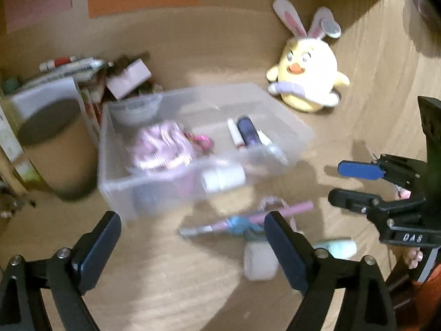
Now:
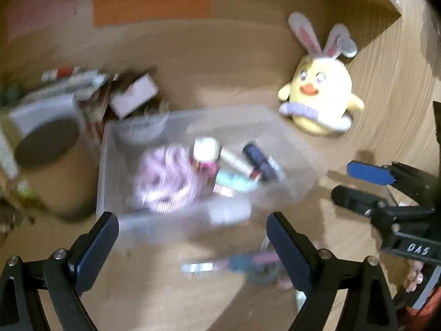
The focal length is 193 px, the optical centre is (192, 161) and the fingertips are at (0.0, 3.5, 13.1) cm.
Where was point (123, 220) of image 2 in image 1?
[123, 191]
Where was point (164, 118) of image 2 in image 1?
[159, 97]
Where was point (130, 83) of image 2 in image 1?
[125, 67]
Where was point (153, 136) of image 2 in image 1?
[148, 116]
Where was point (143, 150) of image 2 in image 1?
[139, 127]
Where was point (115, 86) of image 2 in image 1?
[111, 71]
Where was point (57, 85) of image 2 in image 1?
[55, 72]
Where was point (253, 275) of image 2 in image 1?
[252, 235]
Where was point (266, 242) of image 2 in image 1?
[263, 205]
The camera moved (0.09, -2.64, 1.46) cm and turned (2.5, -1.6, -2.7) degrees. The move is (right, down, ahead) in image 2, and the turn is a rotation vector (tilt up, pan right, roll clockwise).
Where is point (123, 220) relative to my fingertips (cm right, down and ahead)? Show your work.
In image 1: (123, 191)
Lens distortion: too large to triangulate
Depth: about 14.7 cm
Right of the camera: about -5.8 cm
Down from the camera: about 4.9 cm
From the fingertips = (right, down, depth) - fingertips = (-5.8, 4.9, 14.7) - (0.0, 3.5, 13.1) = (-5.8, 1.4, 1.6) cm
Would closing now pinch that exact spot? no
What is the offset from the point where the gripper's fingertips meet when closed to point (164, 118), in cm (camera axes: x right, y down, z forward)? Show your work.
In image 1: (159, 97)
Lens distortion: too large to triangulate
Depth: about 27.1 cm
Right of the camera = (x - centre x) * depth / focal length = (164 - 192) * 27.1 / 193 = -3.9 cm
Down from the camera = (y - centre y) * depth / focal length = (118 - 161) * 27.1 / 193 = -6.0 cm
From the fingertips = (right, down, depth) - fingertips = (-3.9, -6.0, 27.1) - (0.0, 3.5, 13.1) = (-3.9, -9.5, 14.0) cm
Would closing now pinch that exact spot? no
